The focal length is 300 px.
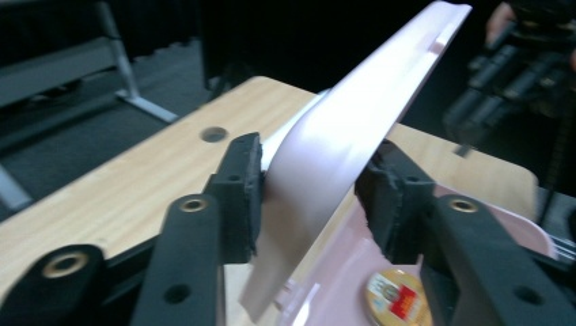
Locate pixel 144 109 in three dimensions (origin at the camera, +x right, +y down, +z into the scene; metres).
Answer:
(-0.825, -0.310, 1.689)

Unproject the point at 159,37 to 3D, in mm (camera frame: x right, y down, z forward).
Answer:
(-987, -967, 2251)

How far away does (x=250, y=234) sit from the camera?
8.1 centimetres

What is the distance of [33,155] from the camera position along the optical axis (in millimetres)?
1427

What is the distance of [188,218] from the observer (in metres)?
0.068

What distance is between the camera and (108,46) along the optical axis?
1.580 meters

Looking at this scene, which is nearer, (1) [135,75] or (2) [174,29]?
(1) [135,75]

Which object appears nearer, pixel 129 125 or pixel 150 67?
pixel 129 125

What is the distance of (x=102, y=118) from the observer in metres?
1.666

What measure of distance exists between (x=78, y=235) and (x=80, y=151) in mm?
1335

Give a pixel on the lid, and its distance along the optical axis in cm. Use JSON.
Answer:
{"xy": [340, 136], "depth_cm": 8.5}

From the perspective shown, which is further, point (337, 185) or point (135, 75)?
point (135, 75)

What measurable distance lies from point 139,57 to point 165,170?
2098 mm

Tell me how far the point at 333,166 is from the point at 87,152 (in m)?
1.708

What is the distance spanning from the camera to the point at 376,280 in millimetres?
325

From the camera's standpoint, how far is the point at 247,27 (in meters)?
1.447

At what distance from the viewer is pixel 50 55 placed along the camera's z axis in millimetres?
1415

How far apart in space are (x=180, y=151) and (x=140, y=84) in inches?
67.24
